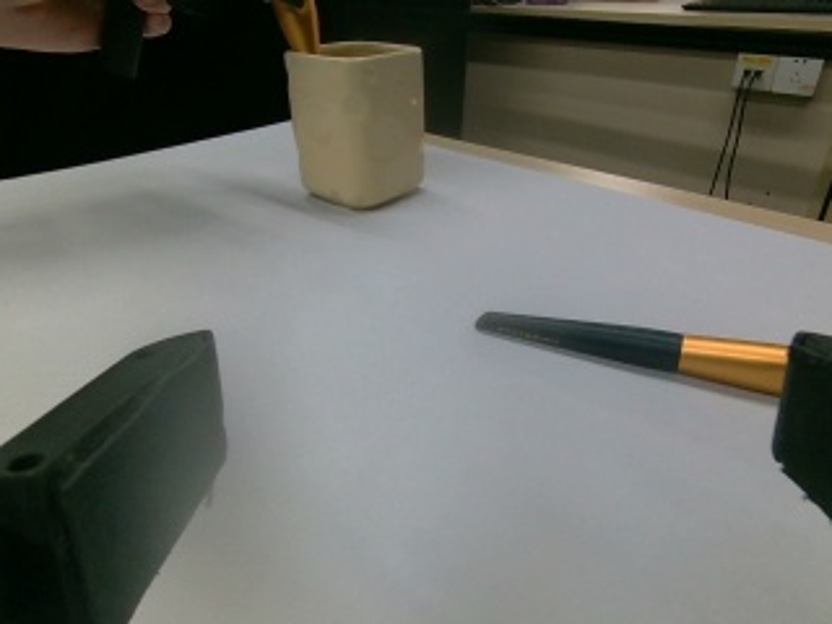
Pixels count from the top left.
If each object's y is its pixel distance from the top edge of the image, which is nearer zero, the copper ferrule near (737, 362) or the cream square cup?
The cream square cup
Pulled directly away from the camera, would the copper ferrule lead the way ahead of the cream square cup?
No
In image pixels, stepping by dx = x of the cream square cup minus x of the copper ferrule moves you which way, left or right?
Left
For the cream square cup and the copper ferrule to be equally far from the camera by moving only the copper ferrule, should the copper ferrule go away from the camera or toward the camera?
Away from the camera
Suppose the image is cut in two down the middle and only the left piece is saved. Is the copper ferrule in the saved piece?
No
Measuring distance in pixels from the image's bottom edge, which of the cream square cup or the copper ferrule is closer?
The copper ferrule
